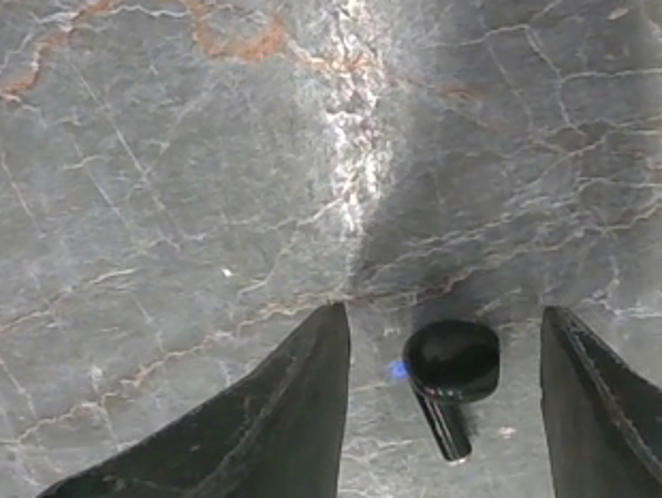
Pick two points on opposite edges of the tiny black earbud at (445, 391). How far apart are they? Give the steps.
Real size ~ 1.4 cm
Edge pixels: (415, 391), (492, 391)
Size in the image = 492 - 415 = 77 px
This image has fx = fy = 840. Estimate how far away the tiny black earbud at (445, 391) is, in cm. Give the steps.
Distance = focal length * real size / size in the image = 840 * 1.4 / 77 = 15.3 cm
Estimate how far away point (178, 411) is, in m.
0.174
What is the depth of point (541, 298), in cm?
15.4
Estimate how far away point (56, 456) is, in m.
0.183
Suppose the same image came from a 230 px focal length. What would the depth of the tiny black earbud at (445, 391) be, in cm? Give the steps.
Distance = focal length * real size / size in the image = 230 * 1.4 / 77 = 4.2 cm
